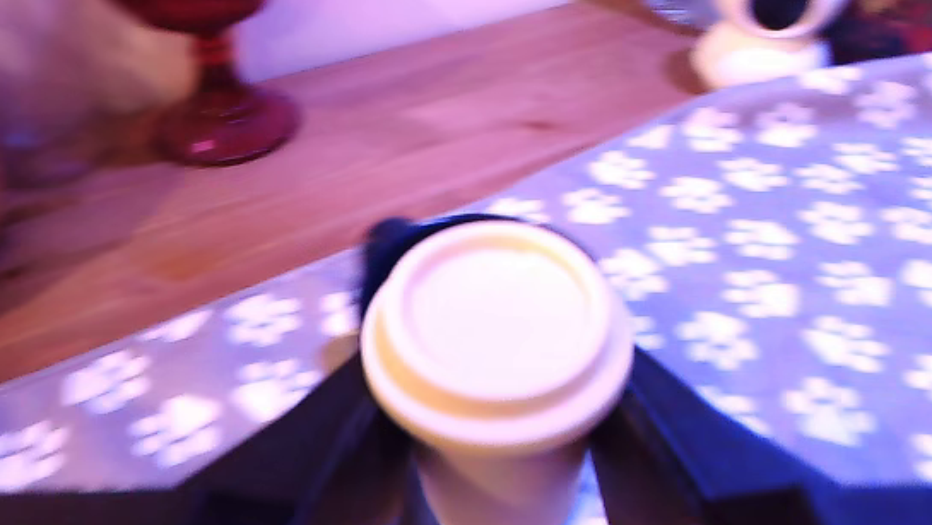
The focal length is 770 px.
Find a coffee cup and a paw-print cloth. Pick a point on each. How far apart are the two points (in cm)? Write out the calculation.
Coffee cup: pixel (498, 341), depth ≈ 9.8 cm
Paw-print cloth: pixel (797, 233), depth ≈ 41.3 cm
Offset across the image ≈ 17.4 cm
Depth offset = 41.3 - 9.8 = 31.5 cm
Straight-line distance = √(offset across the image² + depth offset²) = √(17.4² + 31.5²) = 36.0 cm
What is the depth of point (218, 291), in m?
0.386
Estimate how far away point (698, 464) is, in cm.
8.0
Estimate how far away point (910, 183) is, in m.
0.445
